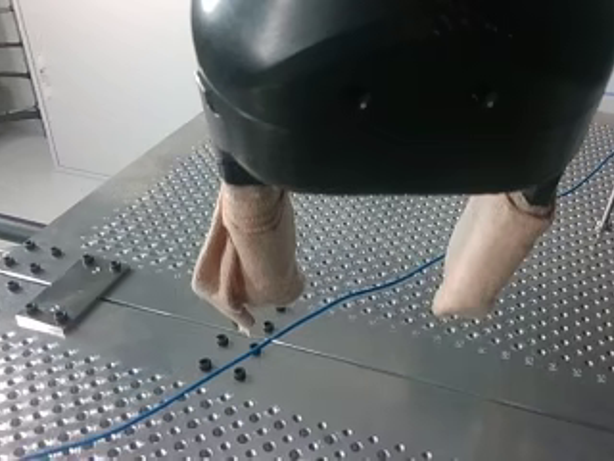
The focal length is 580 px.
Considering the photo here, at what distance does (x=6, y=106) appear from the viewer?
2.442 m

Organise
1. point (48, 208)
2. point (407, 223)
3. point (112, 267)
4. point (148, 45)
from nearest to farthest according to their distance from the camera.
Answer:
1. point (112, 267)
2. point (407, 223)
3. point (148, 45)
4. point (48, 208)

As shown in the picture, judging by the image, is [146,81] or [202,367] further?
[146,81]

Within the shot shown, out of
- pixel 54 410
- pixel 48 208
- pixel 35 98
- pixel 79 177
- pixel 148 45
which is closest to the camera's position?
pixel 54 410

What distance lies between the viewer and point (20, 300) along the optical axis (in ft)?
1.821

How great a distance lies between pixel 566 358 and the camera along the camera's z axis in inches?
20.03

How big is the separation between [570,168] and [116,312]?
0.627 meters

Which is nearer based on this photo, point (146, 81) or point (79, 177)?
point (146, 81)

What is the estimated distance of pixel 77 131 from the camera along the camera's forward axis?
2064mm

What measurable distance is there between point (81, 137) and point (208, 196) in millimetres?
1521

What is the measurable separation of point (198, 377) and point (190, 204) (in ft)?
0.915

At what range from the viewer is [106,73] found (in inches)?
74.01

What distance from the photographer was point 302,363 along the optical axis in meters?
0.495

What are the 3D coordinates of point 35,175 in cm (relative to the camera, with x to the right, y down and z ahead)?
(-97.7, -19.6, 218.0)

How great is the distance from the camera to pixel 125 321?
535 millimetres

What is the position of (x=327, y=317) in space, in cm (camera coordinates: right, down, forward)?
(1.9, 8.2, 54.4)

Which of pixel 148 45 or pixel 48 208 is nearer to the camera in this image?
pixel 148 45

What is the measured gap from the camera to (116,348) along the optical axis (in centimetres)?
50.7

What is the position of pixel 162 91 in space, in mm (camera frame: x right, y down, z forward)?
(-442, -425, 1833)

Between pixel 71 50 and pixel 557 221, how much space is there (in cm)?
166.9

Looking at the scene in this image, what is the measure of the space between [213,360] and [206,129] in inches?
18.75

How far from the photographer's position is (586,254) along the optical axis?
638mm

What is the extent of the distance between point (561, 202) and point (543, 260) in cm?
13.9
